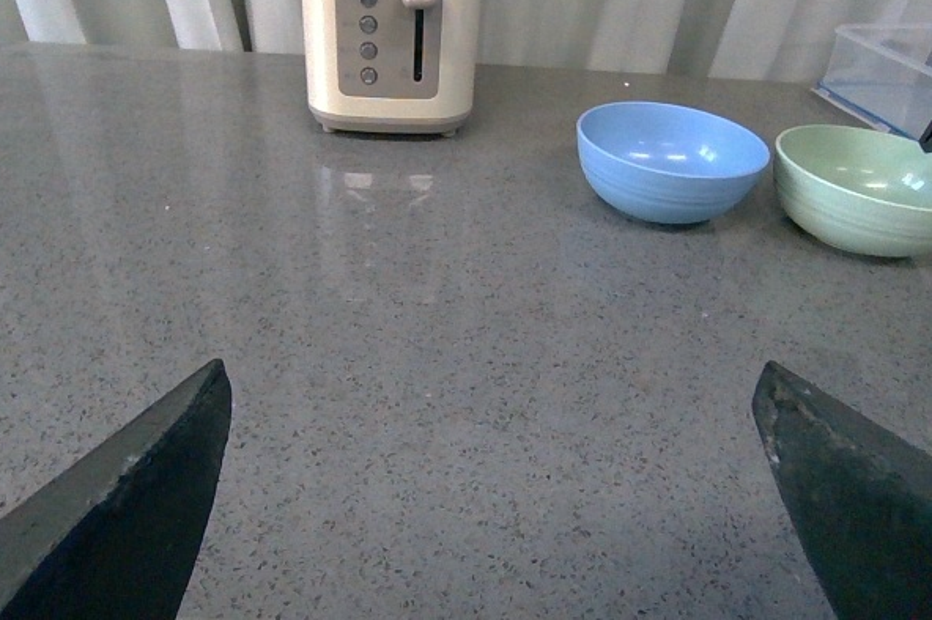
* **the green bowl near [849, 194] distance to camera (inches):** 15.3
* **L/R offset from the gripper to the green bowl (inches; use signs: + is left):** -10.0
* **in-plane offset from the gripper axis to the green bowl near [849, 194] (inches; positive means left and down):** [-10.0, 3.7]
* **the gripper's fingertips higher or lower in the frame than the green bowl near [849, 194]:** lower
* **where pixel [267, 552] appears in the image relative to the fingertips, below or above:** below
